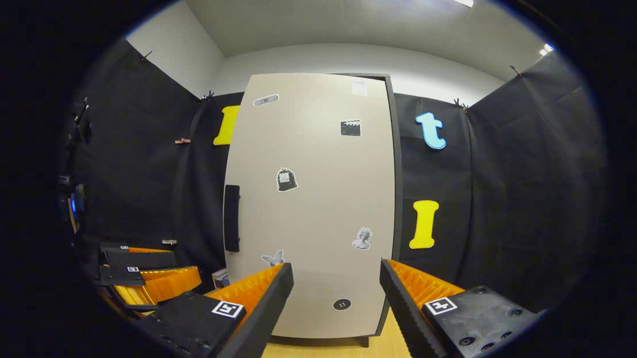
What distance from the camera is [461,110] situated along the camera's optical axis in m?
0.955

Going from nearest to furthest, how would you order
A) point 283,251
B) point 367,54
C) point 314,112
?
point 283,251, point 314,112, point 367,54

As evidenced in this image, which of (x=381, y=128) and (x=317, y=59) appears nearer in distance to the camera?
(x=381, y=128)

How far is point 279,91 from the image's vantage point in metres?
0.423

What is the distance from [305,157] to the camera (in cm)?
37.9

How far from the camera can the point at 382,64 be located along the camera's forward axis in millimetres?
1275

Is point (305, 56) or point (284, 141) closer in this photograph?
point (284, 141)

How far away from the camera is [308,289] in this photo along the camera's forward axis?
31.9 cm

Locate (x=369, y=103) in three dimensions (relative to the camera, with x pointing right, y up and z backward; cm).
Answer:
(12.1, 21.0, -40.5)

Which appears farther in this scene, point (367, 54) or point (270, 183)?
point (367, 54)

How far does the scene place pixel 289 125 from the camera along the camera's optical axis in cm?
39.8

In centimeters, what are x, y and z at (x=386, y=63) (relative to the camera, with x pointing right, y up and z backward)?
(58.4, 118.0, -127.6)

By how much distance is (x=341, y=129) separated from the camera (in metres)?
0.390

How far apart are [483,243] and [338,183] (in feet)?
3.416

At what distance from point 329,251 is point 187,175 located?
105.4 centimetres

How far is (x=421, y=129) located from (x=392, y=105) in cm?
72.4

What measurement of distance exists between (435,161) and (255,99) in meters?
0.988

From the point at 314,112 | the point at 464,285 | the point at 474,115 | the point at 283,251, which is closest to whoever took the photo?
the point at 283,251

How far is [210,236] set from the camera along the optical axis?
0.860 metres

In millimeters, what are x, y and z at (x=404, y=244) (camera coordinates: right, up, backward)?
(462, -410, -877)

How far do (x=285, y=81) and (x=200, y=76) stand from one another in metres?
1.538

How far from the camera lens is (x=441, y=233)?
2.800 ft

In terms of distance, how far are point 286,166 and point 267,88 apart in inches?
10.35
